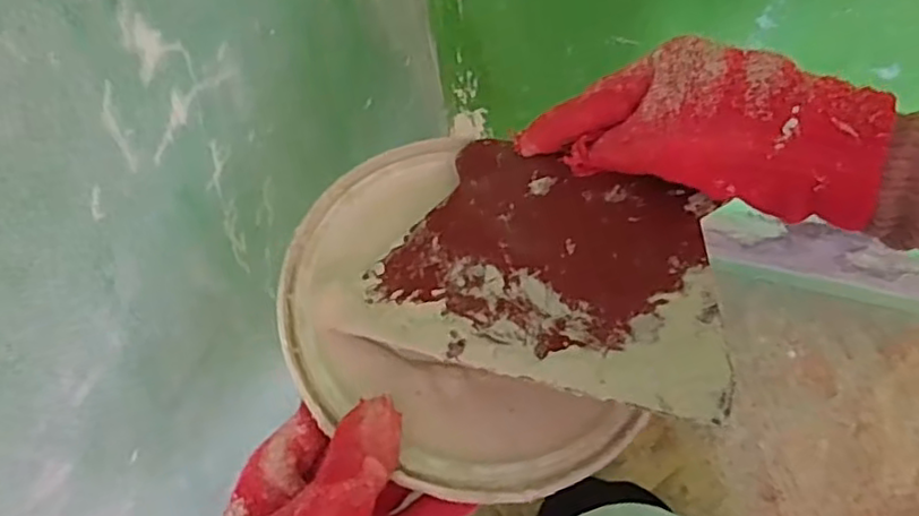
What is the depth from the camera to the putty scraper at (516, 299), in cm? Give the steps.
Opposite edges: (347, 311), (730, 399)
Real size across the view ≈ 16.9 cm
Apparent size = sqrt((730 - 347)^2 + (399 - 311)^2) = 393 px
Focal length ≈ 720 px
Distance = focal length * real size / apparent size = 720 * 16.9 / 393 = 31.0 cm
